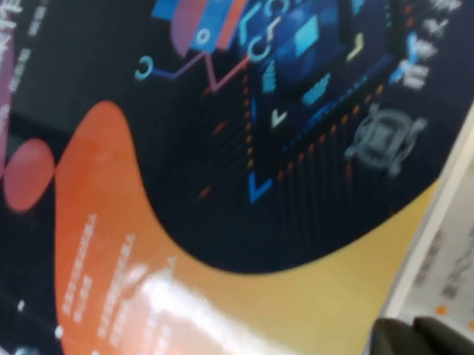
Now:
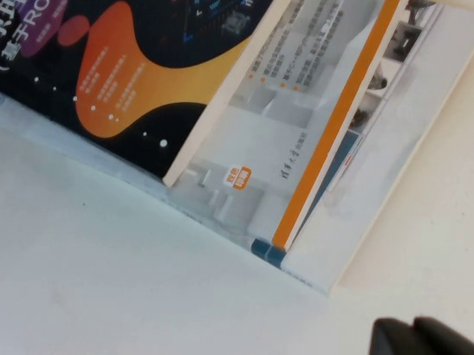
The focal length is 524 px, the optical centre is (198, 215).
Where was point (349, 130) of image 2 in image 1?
out of view
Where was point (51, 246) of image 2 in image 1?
out of view
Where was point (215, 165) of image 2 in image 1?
out of view
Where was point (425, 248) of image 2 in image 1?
out of view
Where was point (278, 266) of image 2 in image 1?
out of view
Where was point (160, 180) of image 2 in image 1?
out of view
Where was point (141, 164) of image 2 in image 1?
out of view
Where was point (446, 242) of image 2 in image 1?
out of view
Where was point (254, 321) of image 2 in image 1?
out of view
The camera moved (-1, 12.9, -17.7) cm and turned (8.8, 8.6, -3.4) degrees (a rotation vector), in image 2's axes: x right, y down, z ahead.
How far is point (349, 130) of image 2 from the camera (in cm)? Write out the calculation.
Match in image 1: out of view, so can't triangulate
Estimated depth ≈ 31.9 cm
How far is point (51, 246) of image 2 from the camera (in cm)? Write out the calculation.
Match in image 1: out of view, so can't triangulate
Estimated depth ≈ 38.9 cm
